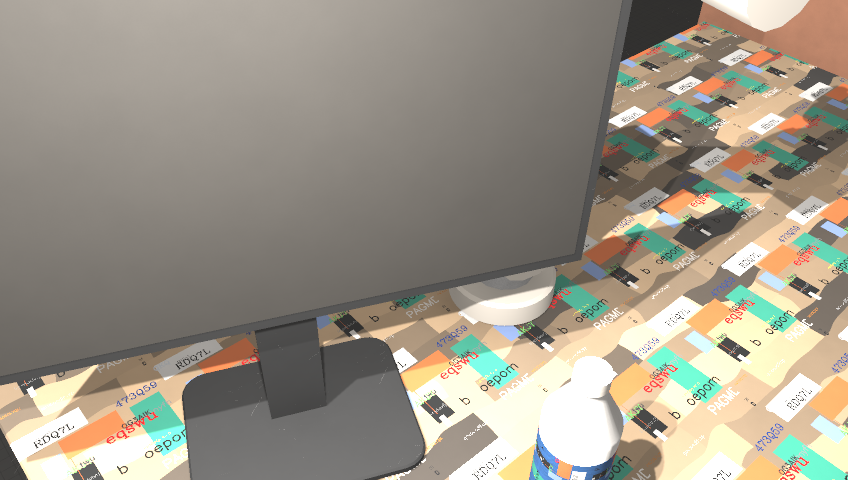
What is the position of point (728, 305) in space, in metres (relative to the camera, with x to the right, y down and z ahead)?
(0.355, 0.076, 0.912)

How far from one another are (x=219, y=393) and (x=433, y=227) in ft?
0.999

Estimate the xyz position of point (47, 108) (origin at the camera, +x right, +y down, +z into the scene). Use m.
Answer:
(-0.237, -0.083, 0.492)

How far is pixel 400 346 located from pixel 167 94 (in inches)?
16.97

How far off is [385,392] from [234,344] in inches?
7.22

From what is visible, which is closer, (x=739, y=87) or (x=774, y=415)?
(x=774, y=415)

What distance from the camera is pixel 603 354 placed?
2.799 feet

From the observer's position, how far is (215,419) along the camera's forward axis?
0.770 metres

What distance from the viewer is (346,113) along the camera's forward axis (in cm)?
56.1

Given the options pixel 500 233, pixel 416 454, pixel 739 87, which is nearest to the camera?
pixel 500 233

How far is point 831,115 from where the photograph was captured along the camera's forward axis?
122.9 cm

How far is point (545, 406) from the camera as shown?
631 mm

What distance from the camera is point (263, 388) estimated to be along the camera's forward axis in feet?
2.624

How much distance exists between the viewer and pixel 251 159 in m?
0.562

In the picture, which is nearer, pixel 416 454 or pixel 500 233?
pixel 500 233

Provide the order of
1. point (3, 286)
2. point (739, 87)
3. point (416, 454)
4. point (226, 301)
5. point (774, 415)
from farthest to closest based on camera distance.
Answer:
point (739, 87) → point (774, 415) → point (416, 454) → point (226, 301) → point (3, 286)

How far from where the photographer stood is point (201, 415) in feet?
2.539

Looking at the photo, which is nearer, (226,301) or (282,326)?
(226,301)

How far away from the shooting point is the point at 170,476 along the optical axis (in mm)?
733

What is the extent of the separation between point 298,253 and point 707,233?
0.601 meters

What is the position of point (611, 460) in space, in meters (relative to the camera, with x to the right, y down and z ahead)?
(0.151, 0.177, 0.629)

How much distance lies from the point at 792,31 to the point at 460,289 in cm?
86.9

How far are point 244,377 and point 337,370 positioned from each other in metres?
0.096
